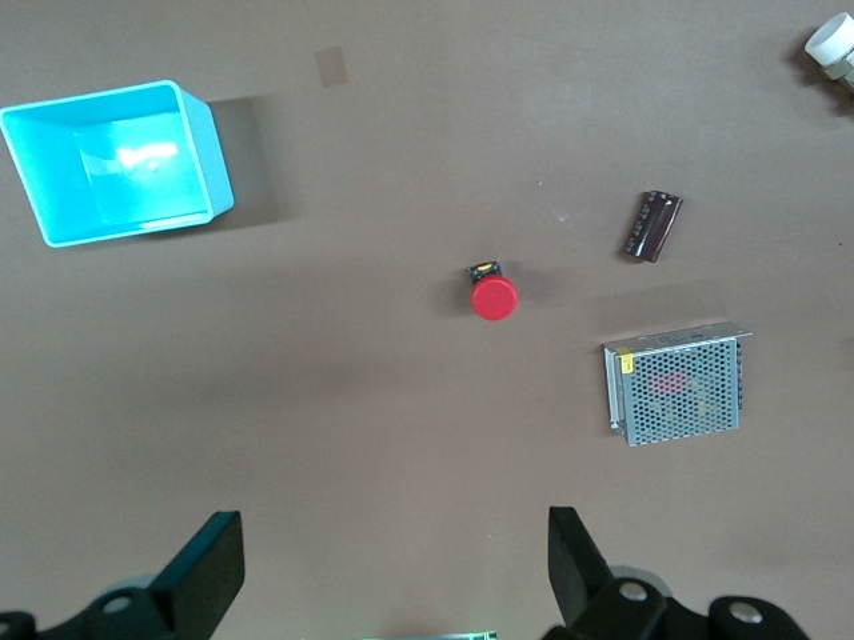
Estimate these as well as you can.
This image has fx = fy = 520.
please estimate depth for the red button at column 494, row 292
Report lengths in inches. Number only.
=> 16.9
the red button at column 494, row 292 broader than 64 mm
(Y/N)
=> N.
